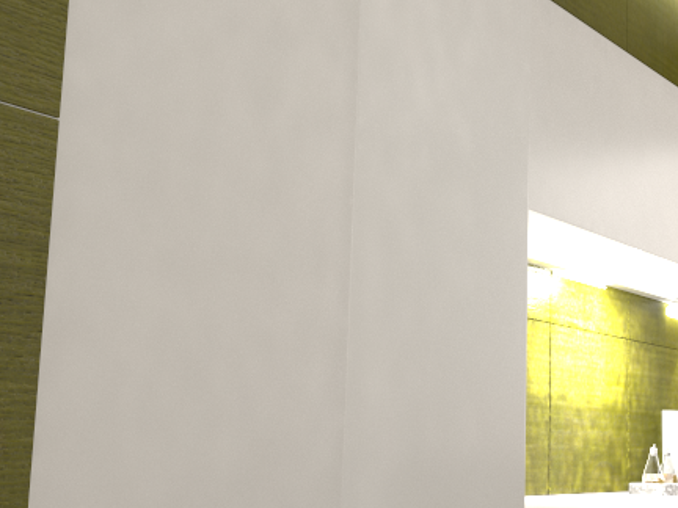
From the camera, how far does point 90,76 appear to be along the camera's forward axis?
4.57ft

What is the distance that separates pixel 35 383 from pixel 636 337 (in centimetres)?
283

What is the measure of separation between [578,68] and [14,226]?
5.66 ft

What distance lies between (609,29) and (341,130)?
2.26m

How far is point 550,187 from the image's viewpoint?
104 inches

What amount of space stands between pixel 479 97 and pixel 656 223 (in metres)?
1.15

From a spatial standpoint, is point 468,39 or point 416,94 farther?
point 468,39

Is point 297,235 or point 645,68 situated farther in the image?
point 645,68

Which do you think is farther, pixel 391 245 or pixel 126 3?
pixel 391 245

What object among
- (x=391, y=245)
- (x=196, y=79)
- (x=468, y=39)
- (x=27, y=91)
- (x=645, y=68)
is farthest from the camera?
(x=645, y=68)

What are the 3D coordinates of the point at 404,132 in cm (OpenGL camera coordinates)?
(9, 17, -192)

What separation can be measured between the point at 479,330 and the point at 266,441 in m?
0.56

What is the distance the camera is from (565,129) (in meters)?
2.73

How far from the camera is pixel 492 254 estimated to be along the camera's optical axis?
213cm

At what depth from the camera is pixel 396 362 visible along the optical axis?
6.17ft

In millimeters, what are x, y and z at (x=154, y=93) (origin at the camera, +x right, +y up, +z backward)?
(-195, 171, -1474)

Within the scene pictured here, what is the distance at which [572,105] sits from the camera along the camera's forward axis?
2.76 meters

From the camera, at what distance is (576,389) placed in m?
3.54

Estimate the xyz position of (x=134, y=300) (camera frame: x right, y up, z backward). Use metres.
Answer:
(-0.21, -0.05, -1.44)

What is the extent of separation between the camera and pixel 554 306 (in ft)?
11.3

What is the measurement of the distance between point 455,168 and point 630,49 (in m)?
2.11

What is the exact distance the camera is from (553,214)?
2656mm

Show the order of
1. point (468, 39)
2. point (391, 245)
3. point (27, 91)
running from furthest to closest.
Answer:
1. point (468, 39)
2. point (391, 245)
3. point (27, 91)
